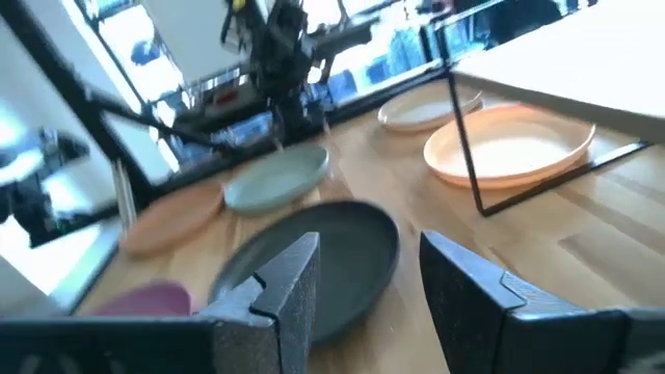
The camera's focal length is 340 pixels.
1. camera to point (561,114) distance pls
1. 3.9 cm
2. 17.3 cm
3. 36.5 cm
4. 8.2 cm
2
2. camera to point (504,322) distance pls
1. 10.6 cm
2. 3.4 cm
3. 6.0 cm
3
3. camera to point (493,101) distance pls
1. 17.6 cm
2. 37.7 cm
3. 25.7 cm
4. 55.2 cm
4
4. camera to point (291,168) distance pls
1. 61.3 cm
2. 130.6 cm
1
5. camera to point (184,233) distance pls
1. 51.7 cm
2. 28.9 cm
1
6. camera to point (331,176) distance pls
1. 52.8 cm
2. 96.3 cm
1
